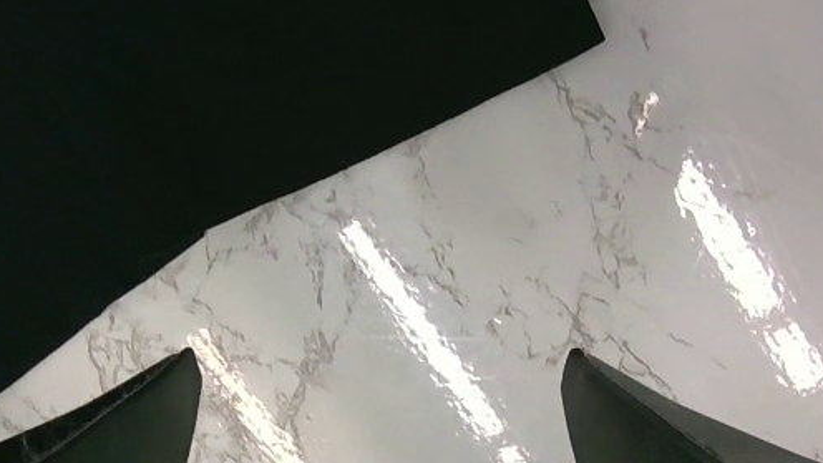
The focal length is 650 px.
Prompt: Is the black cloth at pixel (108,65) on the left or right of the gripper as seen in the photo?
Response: left

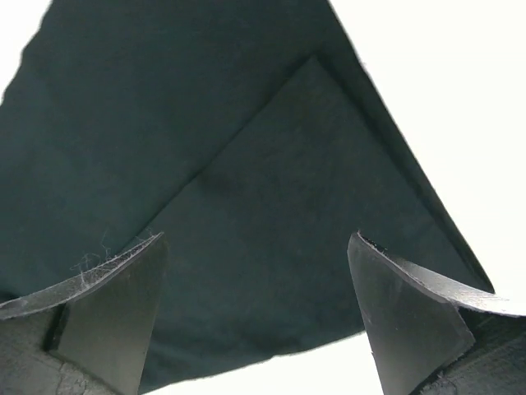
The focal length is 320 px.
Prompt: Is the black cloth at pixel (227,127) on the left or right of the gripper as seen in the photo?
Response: left

